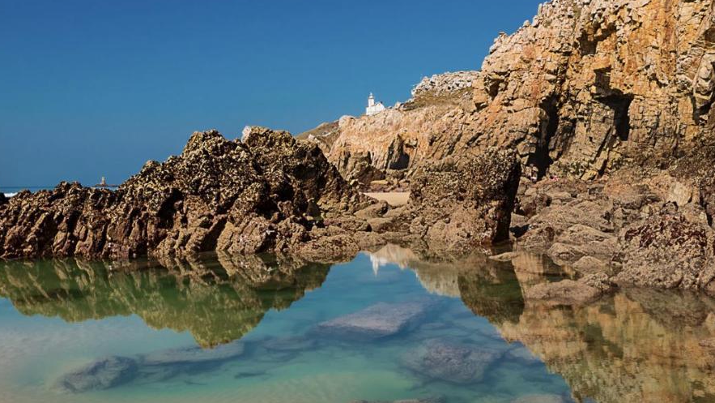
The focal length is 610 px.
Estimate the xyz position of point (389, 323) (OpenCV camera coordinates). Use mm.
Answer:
(765, 2828, 14085)

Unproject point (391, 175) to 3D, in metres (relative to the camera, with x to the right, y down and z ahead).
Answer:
(3.66, -2.74, 64.24)

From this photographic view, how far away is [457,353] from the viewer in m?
11.3

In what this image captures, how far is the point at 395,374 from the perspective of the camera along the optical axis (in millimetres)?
10494

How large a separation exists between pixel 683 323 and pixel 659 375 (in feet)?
10.4

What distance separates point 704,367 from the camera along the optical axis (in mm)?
9388

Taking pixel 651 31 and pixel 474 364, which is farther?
pixel 651 31

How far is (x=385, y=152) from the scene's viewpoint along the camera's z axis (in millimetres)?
71487

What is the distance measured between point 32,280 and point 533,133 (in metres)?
32.6

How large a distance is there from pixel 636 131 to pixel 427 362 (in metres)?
28.5

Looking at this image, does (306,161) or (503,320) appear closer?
(503,320)

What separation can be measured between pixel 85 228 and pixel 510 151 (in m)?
18.4

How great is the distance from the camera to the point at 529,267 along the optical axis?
1916 centimetres

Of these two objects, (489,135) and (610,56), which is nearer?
(610,56)

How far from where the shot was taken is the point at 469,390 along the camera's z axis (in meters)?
9.46

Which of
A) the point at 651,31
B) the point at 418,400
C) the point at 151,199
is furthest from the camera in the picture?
the point at 651,31

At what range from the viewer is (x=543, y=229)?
78.9 ft

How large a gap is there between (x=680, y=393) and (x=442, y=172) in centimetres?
2024

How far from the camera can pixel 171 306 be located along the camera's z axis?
16.8 metres

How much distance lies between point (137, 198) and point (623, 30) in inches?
1119

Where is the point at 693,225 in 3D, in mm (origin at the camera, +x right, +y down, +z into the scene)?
(9074, 633, 15797)

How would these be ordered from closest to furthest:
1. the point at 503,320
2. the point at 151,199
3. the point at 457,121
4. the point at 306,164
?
the point at 503,320 → the point at 151,199 → the point at 306,164 → the point at 457,121

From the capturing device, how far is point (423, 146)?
67.2m
